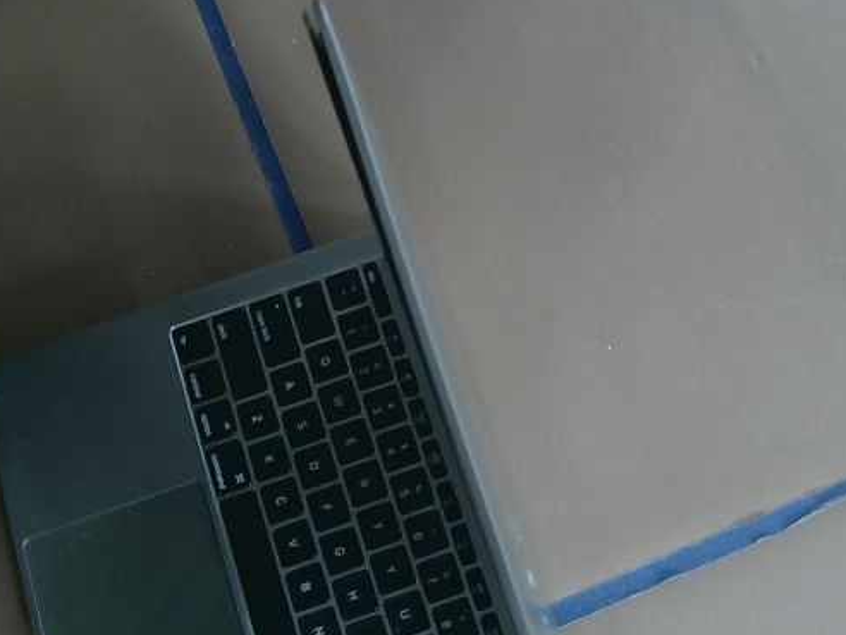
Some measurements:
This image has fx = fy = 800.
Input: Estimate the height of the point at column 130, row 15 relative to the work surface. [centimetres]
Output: About 0.0 centimetres.
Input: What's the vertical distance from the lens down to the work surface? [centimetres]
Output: About 37.0 centimetres.
